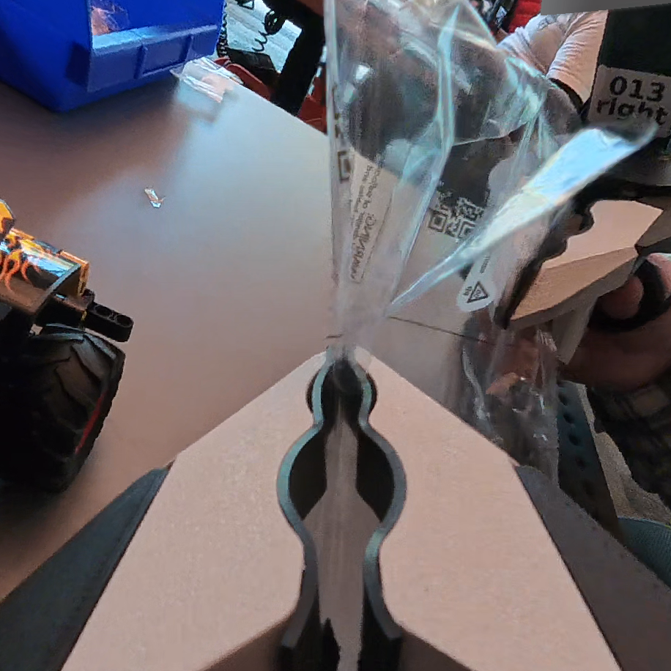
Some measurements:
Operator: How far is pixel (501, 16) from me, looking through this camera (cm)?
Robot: Roughly 210.4 centimetres
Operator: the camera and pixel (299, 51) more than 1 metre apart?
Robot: Yes
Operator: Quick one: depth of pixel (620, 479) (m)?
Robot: Roughly 1.010 metres
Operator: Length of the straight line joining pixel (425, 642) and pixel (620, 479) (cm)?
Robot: Roughly 109.2 centimetres
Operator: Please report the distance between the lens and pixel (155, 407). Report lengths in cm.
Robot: Roughly 25.9 centimetres
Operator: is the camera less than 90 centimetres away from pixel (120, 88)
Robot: Yes
